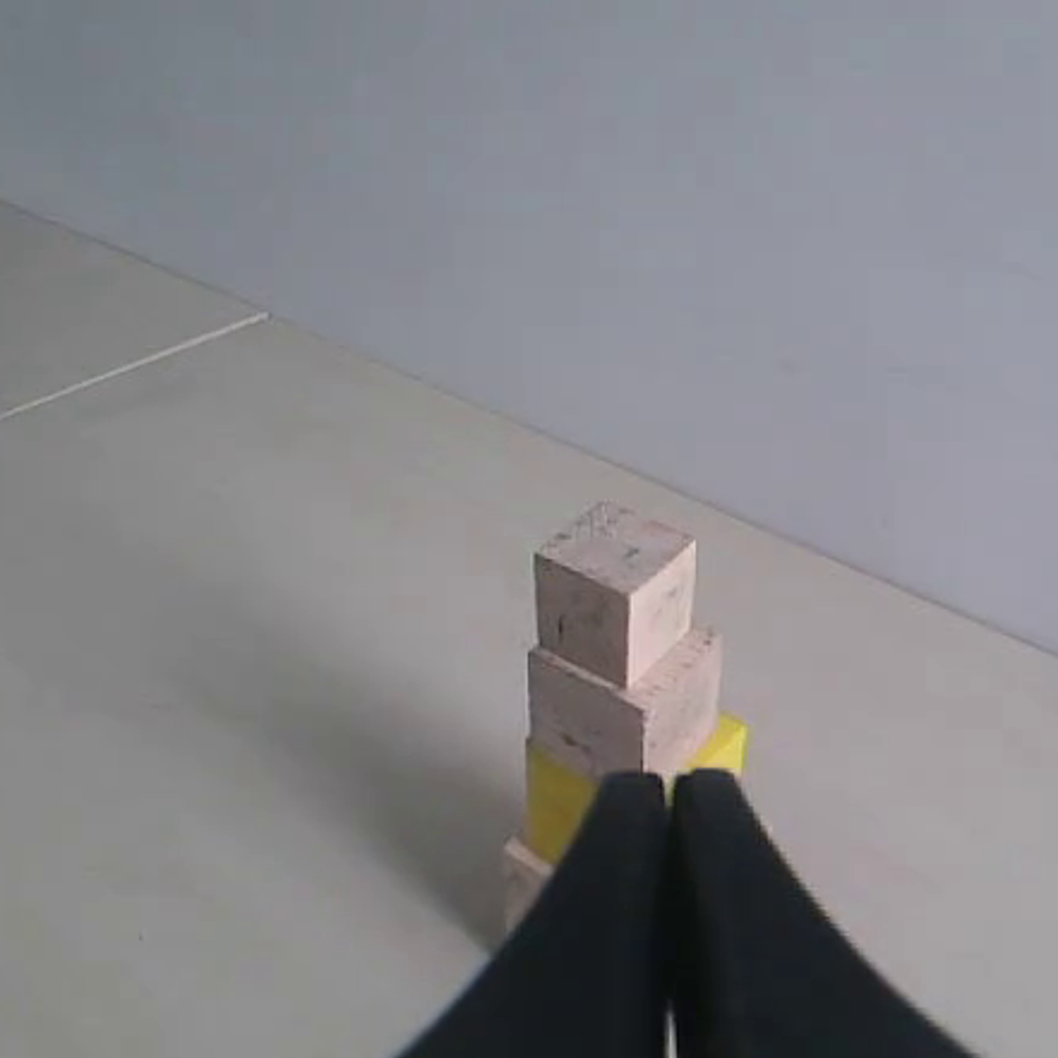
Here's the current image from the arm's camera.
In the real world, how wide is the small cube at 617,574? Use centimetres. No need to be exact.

Just about 6 cm.

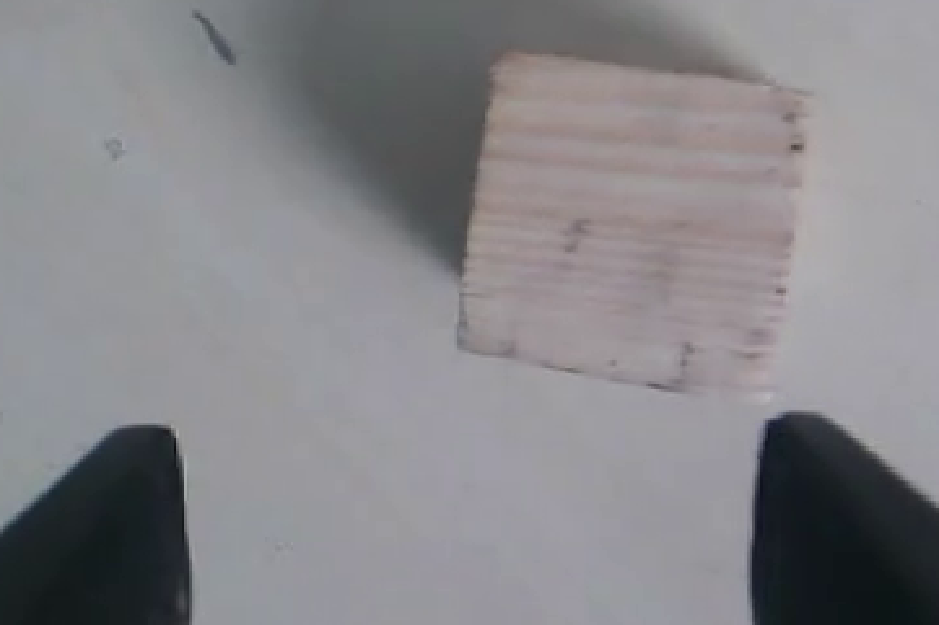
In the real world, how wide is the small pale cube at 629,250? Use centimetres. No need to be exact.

Just about 5 cm.

